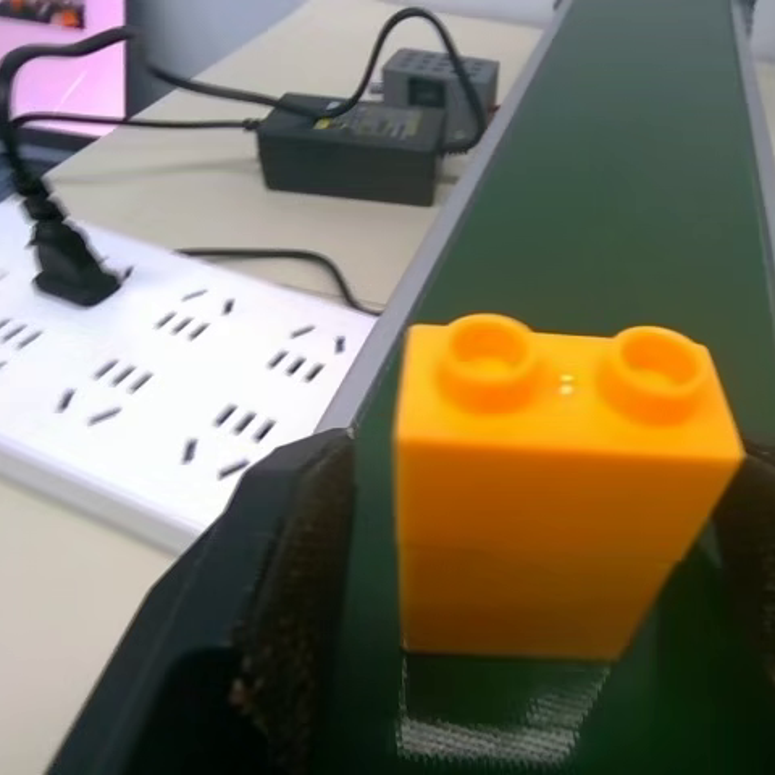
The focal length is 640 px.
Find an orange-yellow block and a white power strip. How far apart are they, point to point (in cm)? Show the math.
Orange-yellow block: at (559, 486), depth: about 7.0 cm
White power strip: at (138, 420), depth: about 17.1 cm
Difference in the image plane: about 10.0 cm
Depth difference = 17.1 - 7.0 = 10.1 cm
Straight-line distance = sqrt(difference in the image plane^2 + depth difference^2) = sqrt(10.0^2 + 10.1^2) = 14.2 cm
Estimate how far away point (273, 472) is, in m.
0.08
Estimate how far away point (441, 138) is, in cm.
31.3
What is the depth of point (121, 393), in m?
0.18
